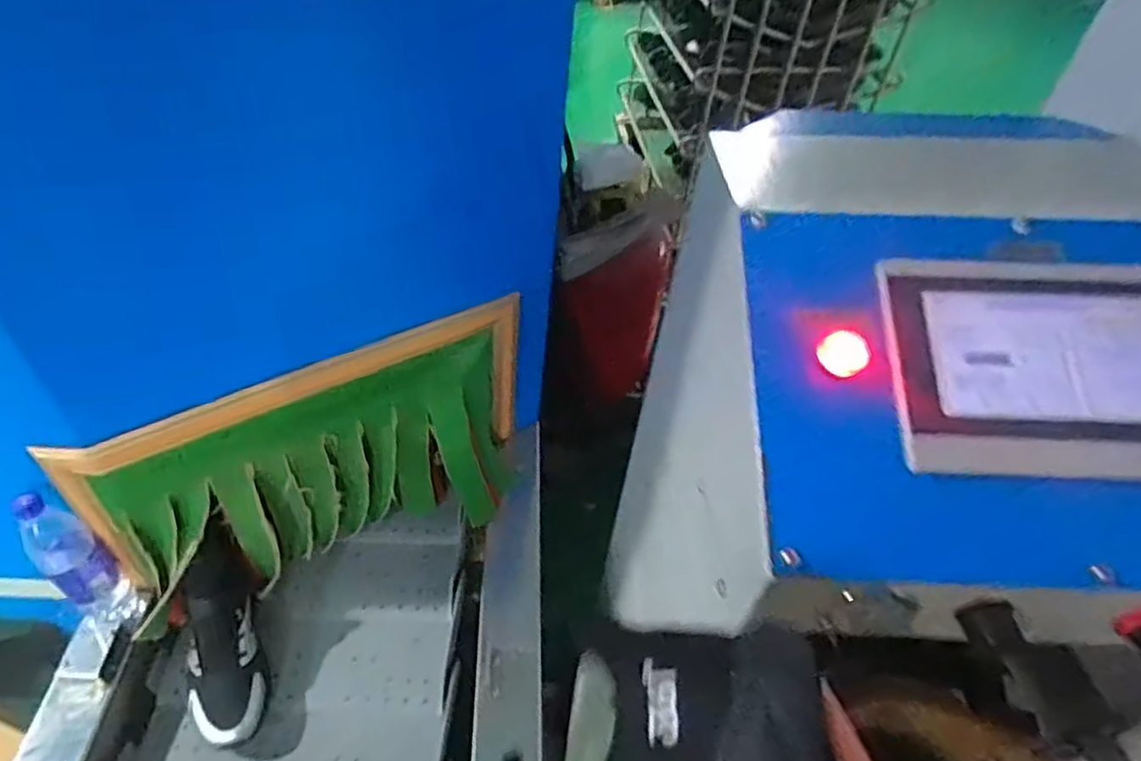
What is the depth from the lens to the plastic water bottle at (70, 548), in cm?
82.0
